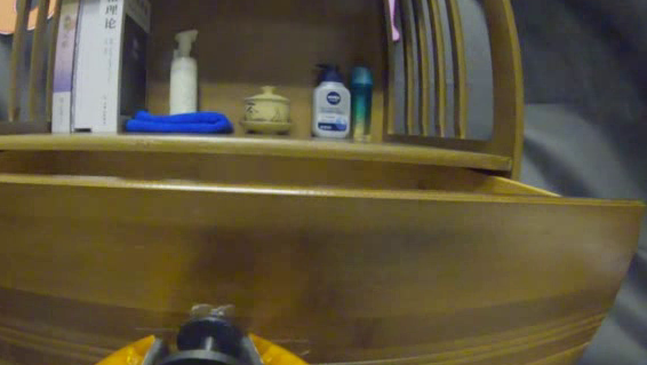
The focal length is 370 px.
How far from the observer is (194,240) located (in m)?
0.129

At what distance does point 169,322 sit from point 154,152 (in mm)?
193

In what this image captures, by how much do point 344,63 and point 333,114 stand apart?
0.398 ft

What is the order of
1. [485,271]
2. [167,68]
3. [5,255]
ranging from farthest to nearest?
[167,68] → [485,271] → [5,255]

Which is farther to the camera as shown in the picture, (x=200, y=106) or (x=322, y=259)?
(x=200, y=106)

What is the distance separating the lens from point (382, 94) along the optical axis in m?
0.647

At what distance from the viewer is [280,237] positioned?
0.136 m

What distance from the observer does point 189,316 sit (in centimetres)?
13.2

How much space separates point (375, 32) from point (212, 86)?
0.325 metres

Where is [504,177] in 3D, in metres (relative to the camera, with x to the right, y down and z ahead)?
(0.183, -0.006, 0.332)

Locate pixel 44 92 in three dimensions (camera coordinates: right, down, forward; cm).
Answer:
(-37.8, -15.5, 39.1)

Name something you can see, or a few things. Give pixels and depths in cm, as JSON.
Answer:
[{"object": "wooden drawer", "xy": [233, 258], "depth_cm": 13.3}, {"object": "folded blue cloth", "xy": [178, 121], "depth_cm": 45.2}, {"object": "white pump bottle", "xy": [183, 73], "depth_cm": 53.2}, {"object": "small lidded ceramic pot", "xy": [265, 110], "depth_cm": 53.8}]

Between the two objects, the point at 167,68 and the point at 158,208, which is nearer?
the point at 158,208

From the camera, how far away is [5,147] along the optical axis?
9.15 inches

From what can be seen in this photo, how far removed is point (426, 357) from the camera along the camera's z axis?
0.161m

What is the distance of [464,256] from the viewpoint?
0.156 m

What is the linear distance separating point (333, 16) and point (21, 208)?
2.089 ft

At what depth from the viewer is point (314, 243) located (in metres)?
0.139
